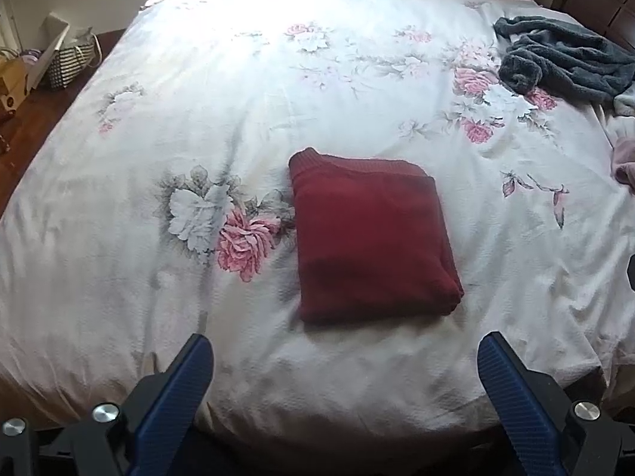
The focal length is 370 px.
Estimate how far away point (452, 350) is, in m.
0.48
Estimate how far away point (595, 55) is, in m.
0.89
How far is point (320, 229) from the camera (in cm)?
54.8
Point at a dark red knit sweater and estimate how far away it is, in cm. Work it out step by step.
Location: (372, 240)
Opposite edges: (295, 238), (446, 228)
Apparent span = √((446 - 295)² + (238 - 228)²) = 151 px
Real span ≈ 23.9 cm
Distance from the camera = focal length · real span / apparent span = 370 · 23.9 / 151 = 58.6 cm
